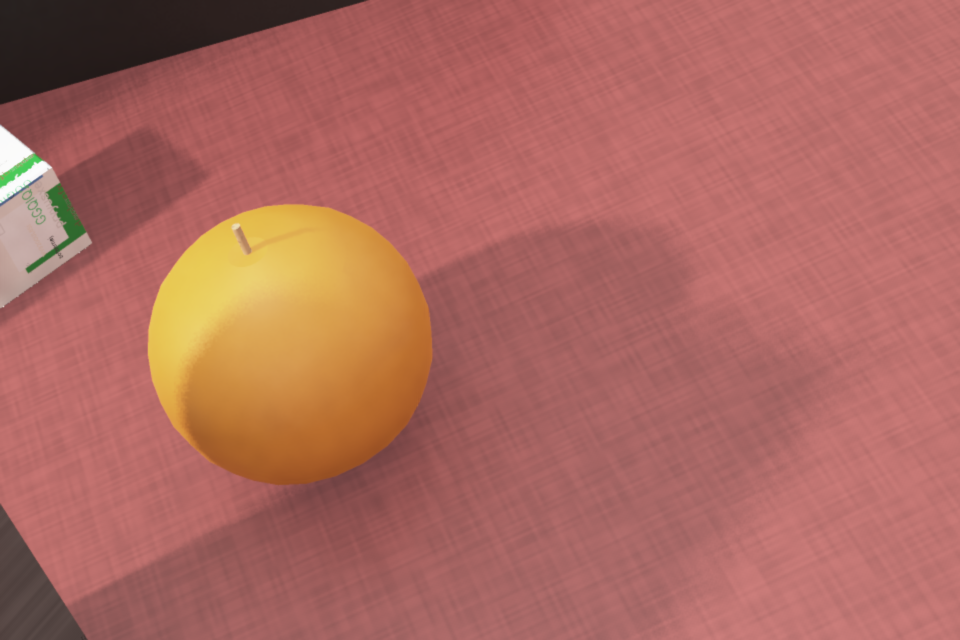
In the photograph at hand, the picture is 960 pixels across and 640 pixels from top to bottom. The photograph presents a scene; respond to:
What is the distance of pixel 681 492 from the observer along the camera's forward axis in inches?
25.76

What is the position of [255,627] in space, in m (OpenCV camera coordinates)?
(-0.064, 0.088, 0.662)

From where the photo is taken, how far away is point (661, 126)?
2.516 feet

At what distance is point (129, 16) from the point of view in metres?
0.856

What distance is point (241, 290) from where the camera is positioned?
649 mm

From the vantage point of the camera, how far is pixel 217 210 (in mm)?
799

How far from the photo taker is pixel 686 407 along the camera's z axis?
26.63 inches

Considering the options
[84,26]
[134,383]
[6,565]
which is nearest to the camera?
[6,565]

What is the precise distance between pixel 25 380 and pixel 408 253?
0.438 ft

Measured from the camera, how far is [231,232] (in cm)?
66.8

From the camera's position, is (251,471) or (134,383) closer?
(251,471)

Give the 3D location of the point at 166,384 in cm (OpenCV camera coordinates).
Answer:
(-9.0, 1.8, 66.2)

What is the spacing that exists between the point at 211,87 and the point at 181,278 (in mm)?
200

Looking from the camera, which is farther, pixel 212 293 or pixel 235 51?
pixel 235 51

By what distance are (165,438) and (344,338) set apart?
10.6 cm

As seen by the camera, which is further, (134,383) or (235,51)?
(235,51)

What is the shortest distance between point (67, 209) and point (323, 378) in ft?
0.603

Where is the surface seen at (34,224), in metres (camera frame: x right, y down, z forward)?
(-0.151, -0.032, 0.785)

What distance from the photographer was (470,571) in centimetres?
65.5

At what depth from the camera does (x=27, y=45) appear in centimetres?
86.1

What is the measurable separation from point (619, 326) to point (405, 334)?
3.11 inches

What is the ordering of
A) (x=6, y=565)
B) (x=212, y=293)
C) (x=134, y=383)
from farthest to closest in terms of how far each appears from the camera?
(x=134, y=383)
(x=212, y=293)
(x=6, y=565)

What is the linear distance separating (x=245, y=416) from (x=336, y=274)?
0.047 meters
